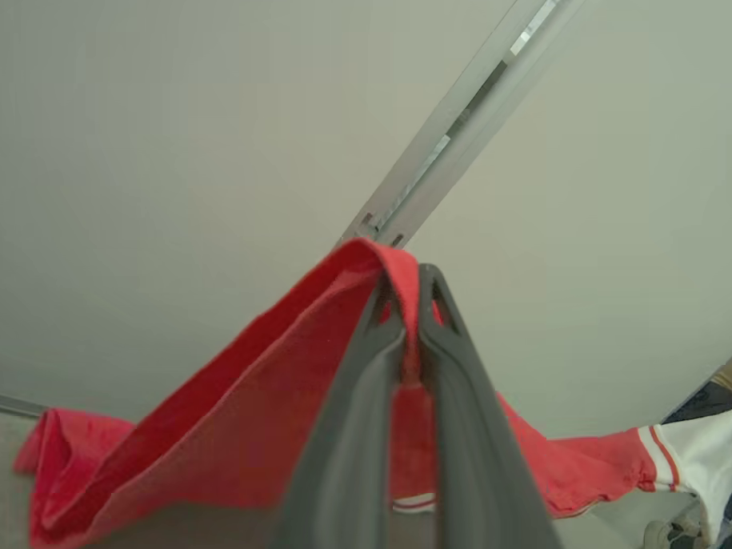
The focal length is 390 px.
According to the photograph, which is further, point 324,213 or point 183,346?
point 183,346

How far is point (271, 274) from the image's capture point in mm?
486

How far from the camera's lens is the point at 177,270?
456 millimetres

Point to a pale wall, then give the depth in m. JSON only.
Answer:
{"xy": [82, 141], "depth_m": 0.371}

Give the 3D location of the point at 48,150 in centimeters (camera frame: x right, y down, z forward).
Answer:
(-29.7, -11.6, 36.9)

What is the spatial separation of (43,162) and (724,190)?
92.3 cm

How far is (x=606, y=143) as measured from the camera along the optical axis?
0.496m

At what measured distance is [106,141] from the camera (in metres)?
0.375

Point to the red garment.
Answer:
(202, 444)

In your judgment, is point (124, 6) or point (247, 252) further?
point (247, 252)

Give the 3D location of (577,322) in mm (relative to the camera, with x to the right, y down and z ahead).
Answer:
(370, 84, 667)

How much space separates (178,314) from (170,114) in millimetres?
232

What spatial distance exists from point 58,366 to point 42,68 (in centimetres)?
33.6

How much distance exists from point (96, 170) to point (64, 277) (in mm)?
130

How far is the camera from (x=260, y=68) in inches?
14.58

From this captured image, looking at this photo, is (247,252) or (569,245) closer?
(247,252)

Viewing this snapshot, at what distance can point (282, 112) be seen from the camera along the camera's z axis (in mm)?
395

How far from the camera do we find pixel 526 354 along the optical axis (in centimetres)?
67.7

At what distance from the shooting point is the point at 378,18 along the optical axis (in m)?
0.368
